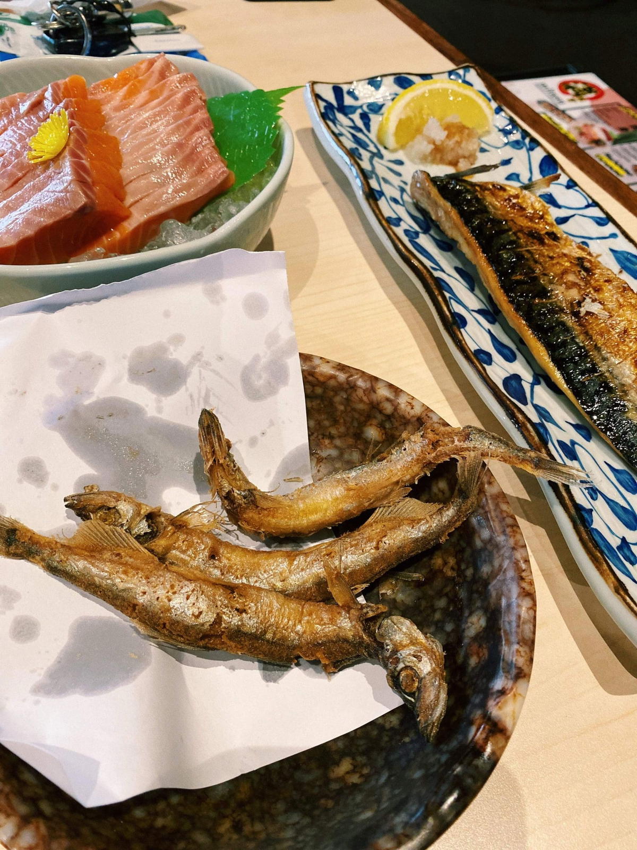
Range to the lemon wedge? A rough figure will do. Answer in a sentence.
It's 40 cm away.
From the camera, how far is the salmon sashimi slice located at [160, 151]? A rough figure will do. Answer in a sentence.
I'd estimate 29 cm.
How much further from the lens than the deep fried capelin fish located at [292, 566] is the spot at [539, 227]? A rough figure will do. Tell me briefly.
Roughly 12 cm.
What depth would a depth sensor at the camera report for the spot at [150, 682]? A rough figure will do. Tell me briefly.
Looks like 21 cm.
